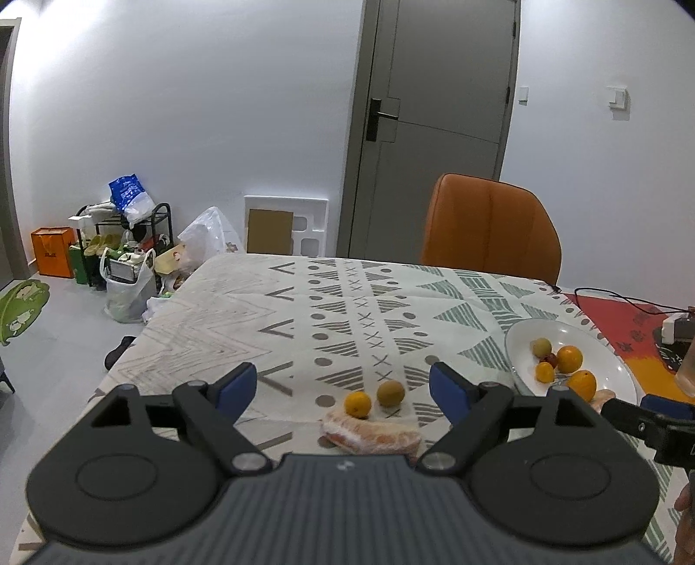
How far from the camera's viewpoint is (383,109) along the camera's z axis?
4.781 feet

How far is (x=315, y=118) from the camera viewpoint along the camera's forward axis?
4.828 ft

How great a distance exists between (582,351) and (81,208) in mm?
2328

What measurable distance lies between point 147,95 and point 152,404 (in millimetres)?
1954

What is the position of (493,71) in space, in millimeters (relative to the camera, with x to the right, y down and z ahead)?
(819, -1206, 1336)

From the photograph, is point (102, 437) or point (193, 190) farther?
point (193, 190)

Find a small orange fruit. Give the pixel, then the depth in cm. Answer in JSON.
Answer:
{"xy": [357, 403], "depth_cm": 27.4}

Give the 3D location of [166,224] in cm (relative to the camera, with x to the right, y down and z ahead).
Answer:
(-103.4, -38.5, 165.0)

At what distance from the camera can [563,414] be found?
78 millimetres

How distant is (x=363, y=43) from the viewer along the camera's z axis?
127.6cm

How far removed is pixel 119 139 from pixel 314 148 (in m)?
1.189

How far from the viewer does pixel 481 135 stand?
152.5 cm

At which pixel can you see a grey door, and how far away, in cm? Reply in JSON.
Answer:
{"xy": [435, 131], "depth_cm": 151.6}

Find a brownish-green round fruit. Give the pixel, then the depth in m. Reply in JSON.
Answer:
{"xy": [390, 393], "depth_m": 0.291}

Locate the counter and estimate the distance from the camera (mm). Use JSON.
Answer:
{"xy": [278, 322], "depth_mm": 391}

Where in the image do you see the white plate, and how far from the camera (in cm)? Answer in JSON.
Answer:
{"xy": [517, 343], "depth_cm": 36.2}

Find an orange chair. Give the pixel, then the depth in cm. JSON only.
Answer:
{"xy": [491, 226], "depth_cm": 83.2}

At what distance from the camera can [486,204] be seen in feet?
2.669

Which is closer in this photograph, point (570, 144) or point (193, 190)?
point (570, 144)

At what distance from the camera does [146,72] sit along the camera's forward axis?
1.232 meters

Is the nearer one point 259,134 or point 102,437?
point 102,437

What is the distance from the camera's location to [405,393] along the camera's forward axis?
0.312m

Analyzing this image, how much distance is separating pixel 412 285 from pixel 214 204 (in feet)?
4.880
